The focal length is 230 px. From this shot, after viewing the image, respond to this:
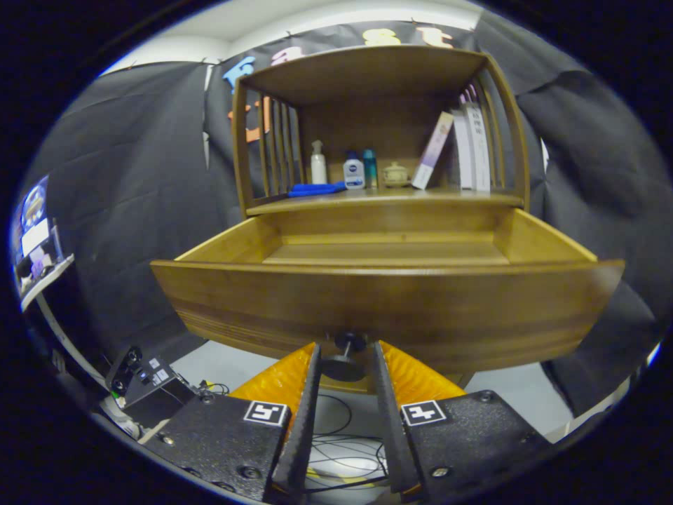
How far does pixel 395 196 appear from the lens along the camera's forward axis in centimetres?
37.8

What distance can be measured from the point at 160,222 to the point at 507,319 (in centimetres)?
124.6

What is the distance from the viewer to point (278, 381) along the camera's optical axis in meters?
0.093

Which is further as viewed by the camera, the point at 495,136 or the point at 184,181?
the point at 184,181

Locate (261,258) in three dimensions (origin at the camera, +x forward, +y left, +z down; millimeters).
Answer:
(469, 159, 13)

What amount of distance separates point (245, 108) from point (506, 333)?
62.6cm

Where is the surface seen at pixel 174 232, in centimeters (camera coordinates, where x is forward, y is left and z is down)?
(93.2, 81.0, -12.3)

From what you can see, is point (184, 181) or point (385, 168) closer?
point (385, 168)

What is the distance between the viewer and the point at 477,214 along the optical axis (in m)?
0.403

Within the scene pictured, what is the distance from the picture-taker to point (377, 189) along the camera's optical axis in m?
0.611

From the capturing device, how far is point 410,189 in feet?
1.758

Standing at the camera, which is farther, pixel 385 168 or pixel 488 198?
pixel 385 168

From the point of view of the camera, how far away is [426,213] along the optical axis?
43.5cm

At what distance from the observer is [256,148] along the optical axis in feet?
3.240

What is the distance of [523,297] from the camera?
4.65 inches

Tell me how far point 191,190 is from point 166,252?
0.382 metres

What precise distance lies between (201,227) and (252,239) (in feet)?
2.794
